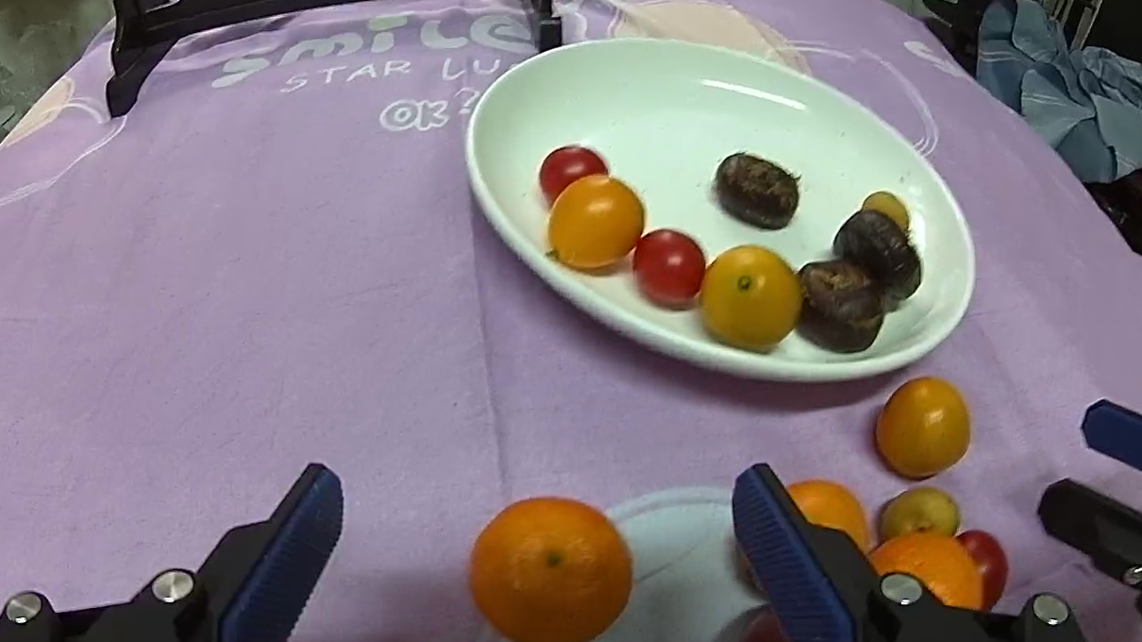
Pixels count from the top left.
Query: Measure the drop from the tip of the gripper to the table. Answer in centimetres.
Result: The tips are 5.3cm up.
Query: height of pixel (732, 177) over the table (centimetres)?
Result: Its height is 2.1cm.
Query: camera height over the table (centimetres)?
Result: The camera is at 17.6cm.
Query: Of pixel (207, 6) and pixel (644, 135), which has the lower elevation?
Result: It's pixel (644, 135).
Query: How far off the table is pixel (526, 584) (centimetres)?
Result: It's 2.9cm up.
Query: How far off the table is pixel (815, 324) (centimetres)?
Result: Its height is 1.7cm.
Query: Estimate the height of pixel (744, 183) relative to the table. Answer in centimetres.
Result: Its height is 2.2cm.
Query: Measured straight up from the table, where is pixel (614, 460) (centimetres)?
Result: Its height is 0.0cm.
